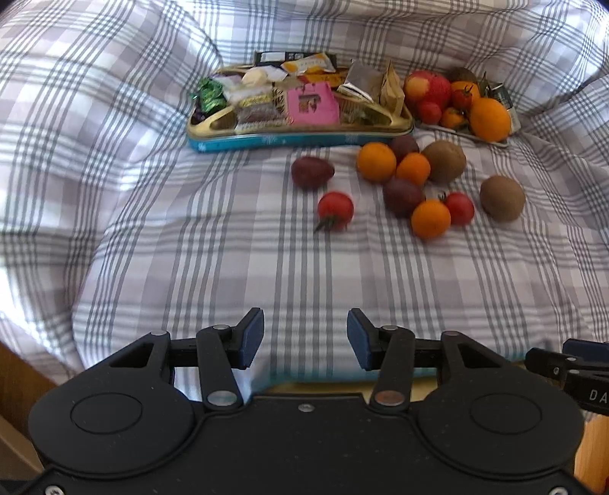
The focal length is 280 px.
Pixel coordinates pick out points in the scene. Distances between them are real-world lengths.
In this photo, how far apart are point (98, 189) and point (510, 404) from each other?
1.298 feet

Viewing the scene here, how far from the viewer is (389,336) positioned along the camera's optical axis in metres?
0.10

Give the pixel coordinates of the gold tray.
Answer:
(426, 385)

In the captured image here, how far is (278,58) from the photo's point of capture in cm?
39.3

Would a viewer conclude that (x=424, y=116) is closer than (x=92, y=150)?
No

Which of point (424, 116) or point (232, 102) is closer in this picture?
point (232, 102)

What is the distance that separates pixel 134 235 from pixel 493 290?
36.9 cm

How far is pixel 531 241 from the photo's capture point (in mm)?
266

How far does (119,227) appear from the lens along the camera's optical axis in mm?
268

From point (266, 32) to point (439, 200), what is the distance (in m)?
0.39

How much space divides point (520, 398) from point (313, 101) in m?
0.36

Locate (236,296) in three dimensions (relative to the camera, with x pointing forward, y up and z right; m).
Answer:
(0.231, -0.040, -0.059)

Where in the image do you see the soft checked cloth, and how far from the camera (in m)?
(190, 267), 0.244 m

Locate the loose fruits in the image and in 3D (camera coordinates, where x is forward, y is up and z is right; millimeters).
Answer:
(413, 187), at (263, 61, 105)

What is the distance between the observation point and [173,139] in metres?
0.34

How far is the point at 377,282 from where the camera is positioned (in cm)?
24.0

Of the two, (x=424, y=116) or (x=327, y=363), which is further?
(x=424, y=116)

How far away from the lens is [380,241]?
26.3 centimetres

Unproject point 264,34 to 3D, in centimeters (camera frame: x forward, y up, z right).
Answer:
(37.5, 36.3, -7.3)

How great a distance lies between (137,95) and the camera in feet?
0.90
